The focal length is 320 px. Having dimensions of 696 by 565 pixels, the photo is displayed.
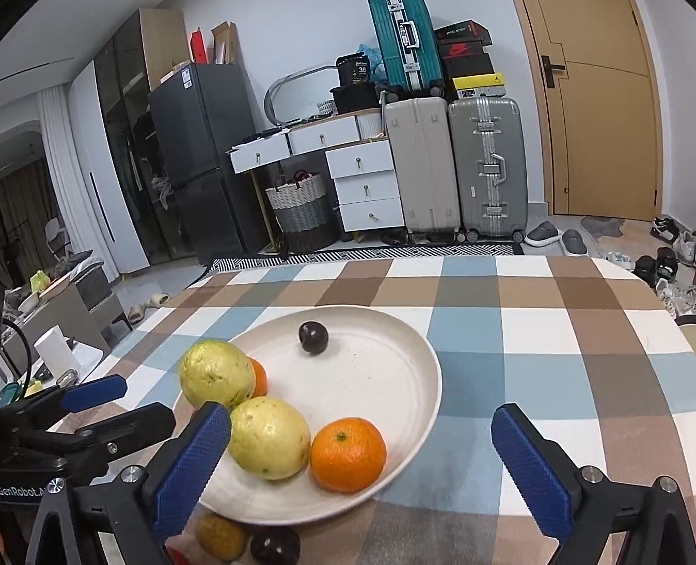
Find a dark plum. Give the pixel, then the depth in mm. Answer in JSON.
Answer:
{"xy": [275, 549], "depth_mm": 105}

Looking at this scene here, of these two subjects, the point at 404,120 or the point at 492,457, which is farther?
the point at 404,120

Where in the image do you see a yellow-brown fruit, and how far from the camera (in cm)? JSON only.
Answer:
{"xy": [220, 536], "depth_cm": 11.2}

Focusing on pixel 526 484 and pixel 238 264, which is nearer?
pixel 526 484

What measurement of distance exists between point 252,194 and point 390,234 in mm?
1127

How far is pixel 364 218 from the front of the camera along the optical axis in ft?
6.159

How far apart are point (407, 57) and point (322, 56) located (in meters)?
0.879

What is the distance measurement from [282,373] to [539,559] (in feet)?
0.756

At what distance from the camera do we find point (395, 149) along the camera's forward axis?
5.287 feet

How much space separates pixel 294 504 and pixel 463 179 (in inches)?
66.66

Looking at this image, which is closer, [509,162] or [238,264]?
[509,162]

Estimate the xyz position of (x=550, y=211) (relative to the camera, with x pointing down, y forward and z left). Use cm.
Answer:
(-57.9, 198.4, -149.1)

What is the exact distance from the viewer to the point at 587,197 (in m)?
1.814

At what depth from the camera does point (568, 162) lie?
5.802 ft

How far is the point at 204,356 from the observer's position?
0.183 meters

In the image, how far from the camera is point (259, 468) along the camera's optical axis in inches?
5.65

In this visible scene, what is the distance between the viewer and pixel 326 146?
1728mm

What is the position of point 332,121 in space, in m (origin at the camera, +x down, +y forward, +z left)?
(-0.926, 1.648, 0.094)

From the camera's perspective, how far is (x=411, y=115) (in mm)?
1485
